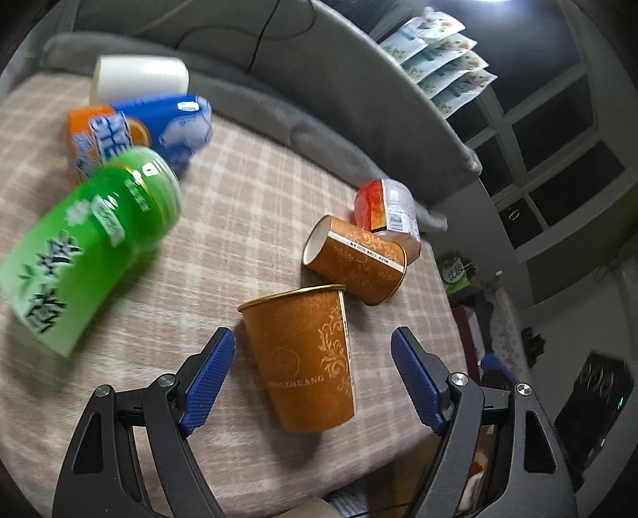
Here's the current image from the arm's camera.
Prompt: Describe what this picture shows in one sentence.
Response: A gripper with blue-padded fingers reaches toward two brown paper cups on a checked cloth, with a green bottle, a blue-and-orange item, a white item and a small container with a red label also on the cloth.

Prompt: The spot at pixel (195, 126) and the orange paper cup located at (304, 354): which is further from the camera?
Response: the spot at pixel (195, 126)

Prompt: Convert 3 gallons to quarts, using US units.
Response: 12 quarts

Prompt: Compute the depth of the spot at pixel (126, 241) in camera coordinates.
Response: 0.096 metres

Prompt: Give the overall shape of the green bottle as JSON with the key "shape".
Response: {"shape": "cylindrical"}

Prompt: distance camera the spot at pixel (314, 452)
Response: 0.151 metres

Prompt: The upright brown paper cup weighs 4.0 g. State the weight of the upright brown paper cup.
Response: The upright brown paper cup weighs 4.0 g.

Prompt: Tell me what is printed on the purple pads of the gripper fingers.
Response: The gripper's pads are blue, not purple, and no print is visible on them.

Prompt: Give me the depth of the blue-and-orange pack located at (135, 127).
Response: 0.113 metres

